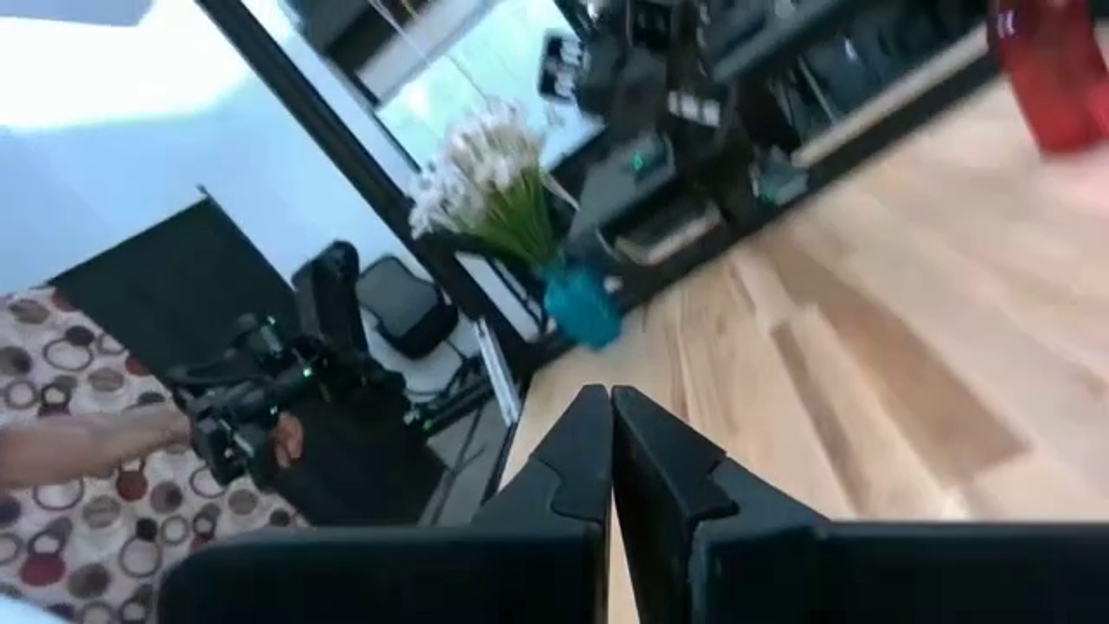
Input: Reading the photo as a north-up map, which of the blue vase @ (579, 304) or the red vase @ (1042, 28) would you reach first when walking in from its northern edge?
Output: the red vase
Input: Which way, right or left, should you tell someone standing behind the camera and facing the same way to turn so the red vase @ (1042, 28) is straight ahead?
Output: right
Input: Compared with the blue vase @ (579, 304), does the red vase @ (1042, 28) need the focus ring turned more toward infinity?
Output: no
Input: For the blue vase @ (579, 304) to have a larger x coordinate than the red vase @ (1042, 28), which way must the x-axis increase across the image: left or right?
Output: left
